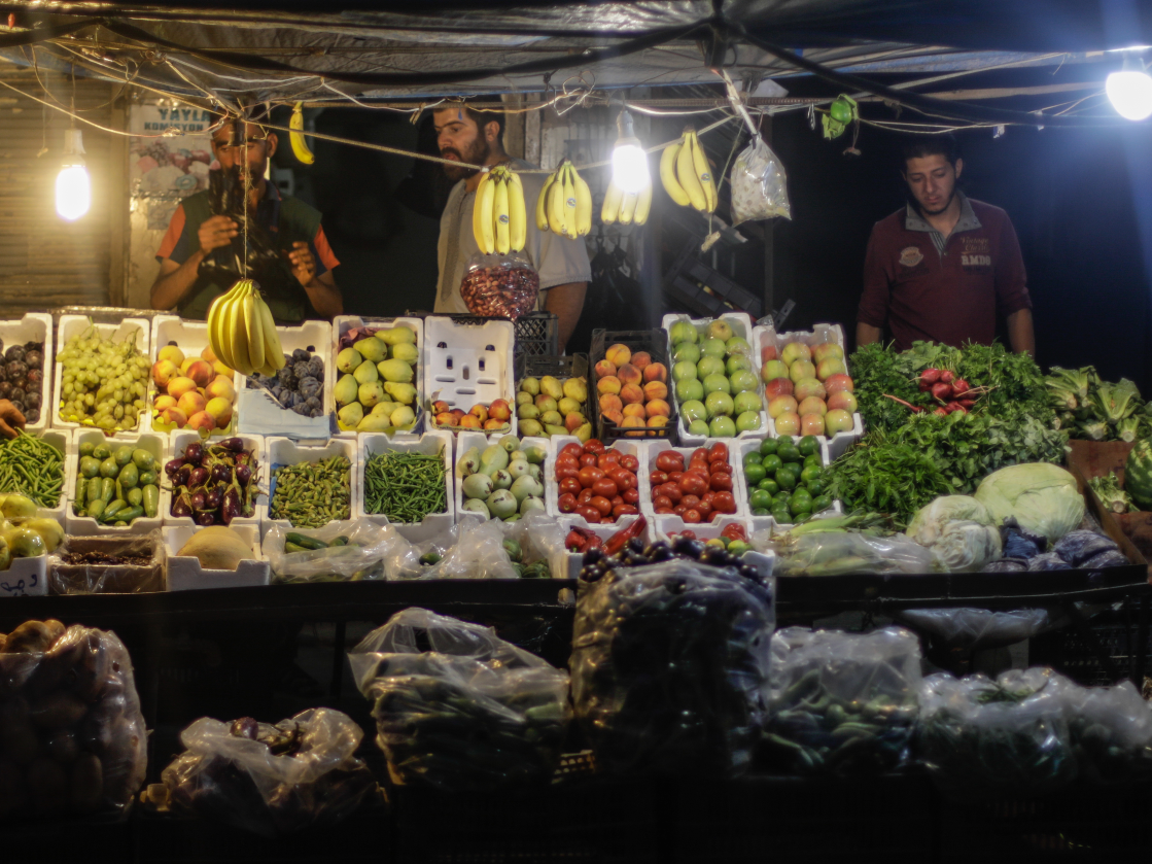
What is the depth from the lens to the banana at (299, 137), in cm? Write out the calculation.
Opposite edges: (295, 103), (310, 165)
Actual size across the line of sight ≈ 33.5 cm
Size in pixels = √((310 - 295)² + (165 - 103)²) = 64 px
Focal length ≈ 1260 px
Distance = focal length × actual size / size in pixels = 1260 × 33.5 / 64 = 659.5 cm
